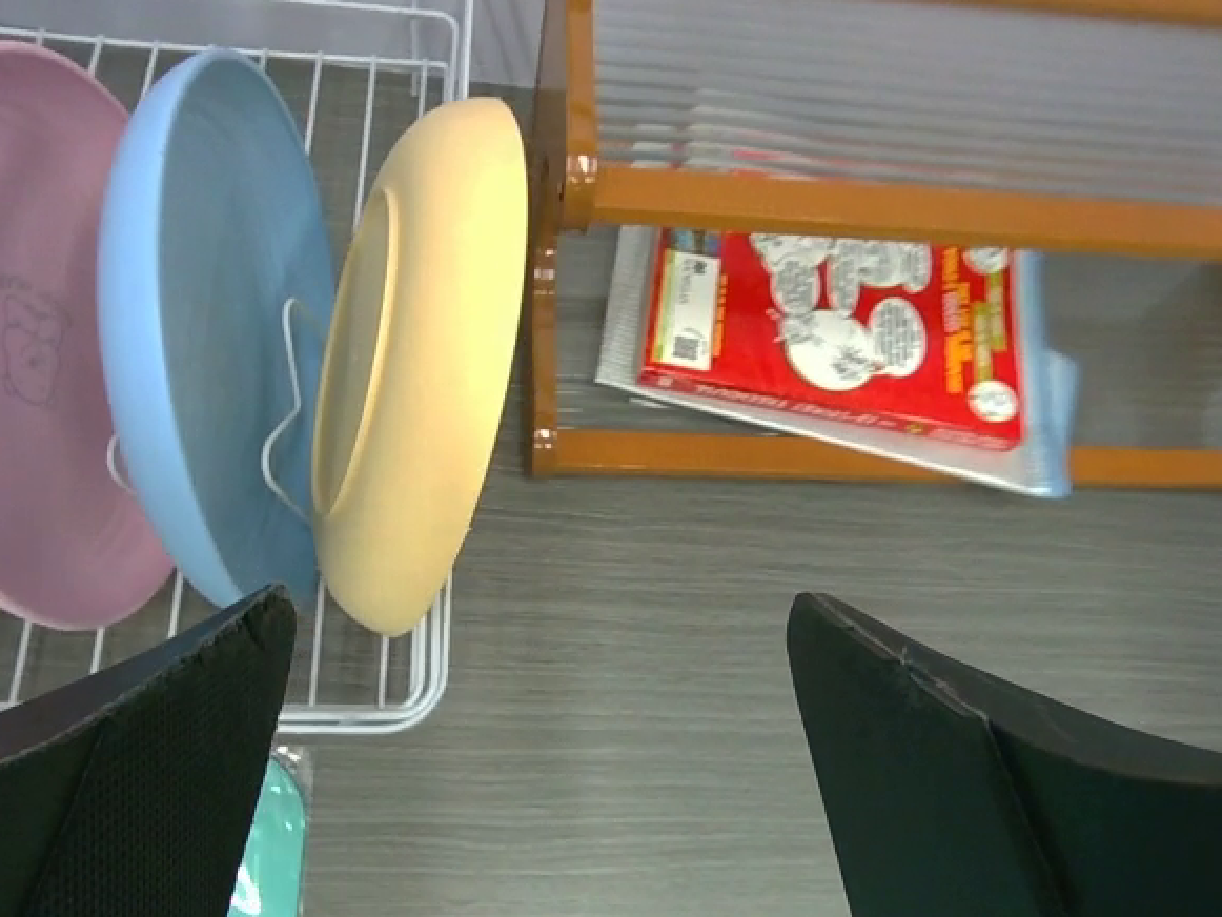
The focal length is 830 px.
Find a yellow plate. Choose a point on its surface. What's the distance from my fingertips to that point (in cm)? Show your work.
Where the fingertips would meet: pixel (549, 610), depth ≈ 14.9 cm
Yellow plate: pixel (430, 358), depth ≈ 22.9 cm
Ahead = object depth − fingertip depth = 22.9 − 14.9 = 8.0 cm
Right of the fingertips ≈ -3.5 cm
Down from the fingertips ≈ -6.0 cm
Total distance = √(ahead² + right² + down²) = √(8.0² + (-3.5)² + (-6.0)²) = 10.6 cm
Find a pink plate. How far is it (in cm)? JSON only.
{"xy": [9, 337], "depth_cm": 28.0}
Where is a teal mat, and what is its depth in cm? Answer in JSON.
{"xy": [261, 886], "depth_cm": 33.9}
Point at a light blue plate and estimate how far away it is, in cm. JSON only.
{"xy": [209, 316], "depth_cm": 29.3}
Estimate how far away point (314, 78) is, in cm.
46.3
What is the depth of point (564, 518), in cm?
40.9
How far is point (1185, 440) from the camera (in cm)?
46.6
